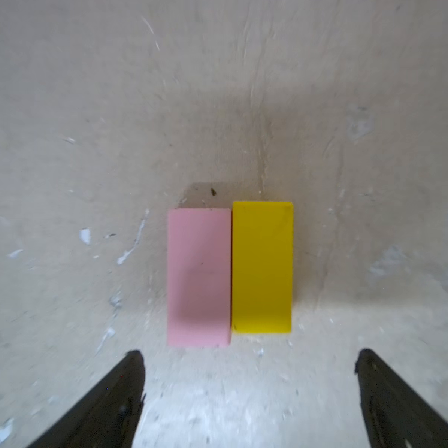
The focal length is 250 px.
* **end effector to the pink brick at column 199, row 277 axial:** 3.2 centimetres
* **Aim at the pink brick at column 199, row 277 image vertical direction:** up
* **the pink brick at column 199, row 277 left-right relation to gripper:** left
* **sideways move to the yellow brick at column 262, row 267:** 0.7 centimetres to the right
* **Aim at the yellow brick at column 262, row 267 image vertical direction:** up
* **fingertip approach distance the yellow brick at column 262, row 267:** 3.4 centimetres
